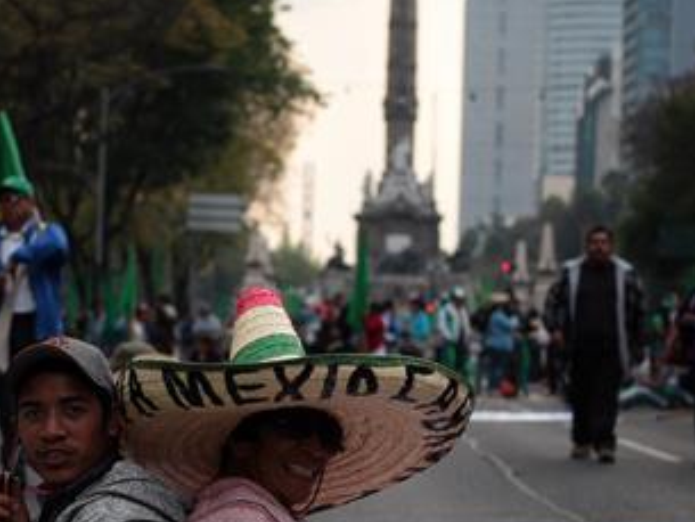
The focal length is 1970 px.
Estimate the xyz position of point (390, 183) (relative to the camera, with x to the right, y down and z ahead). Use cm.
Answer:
(173, -310, 7965)

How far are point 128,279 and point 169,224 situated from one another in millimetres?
24770

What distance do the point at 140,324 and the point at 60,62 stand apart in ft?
20.7

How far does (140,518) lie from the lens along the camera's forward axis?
14.5 feet

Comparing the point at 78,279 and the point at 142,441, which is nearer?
the point at 142,441

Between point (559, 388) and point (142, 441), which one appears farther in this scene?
point (559, 388)

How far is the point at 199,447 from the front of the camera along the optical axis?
15.3 ft

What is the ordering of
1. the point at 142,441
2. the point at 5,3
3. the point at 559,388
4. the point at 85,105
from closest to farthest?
the point at 142,441
the point at 559,388
the point at 5,3
the point at 85,105

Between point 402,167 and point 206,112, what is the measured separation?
26.1 metres

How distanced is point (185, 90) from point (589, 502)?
138ft

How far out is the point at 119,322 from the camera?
1732 inches

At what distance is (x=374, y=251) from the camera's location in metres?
78.4

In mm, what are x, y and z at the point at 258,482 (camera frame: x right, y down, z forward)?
(-210, 522, 4632)

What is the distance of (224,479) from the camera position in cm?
458

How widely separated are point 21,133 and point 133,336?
6.79 metres

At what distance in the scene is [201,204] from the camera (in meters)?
63.4

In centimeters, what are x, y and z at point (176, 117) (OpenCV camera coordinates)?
(-471, -394, 5436)

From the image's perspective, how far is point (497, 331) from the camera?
36180 millimetres

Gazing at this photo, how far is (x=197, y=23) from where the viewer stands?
48655 mm

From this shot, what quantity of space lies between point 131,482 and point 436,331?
32149mm

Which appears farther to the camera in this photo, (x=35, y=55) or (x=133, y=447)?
(x=35, y=55)

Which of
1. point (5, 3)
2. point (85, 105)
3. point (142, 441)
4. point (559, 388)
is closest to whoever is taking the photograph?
point (142, 441)

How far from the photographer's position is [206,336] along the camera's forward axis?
39.1 metres
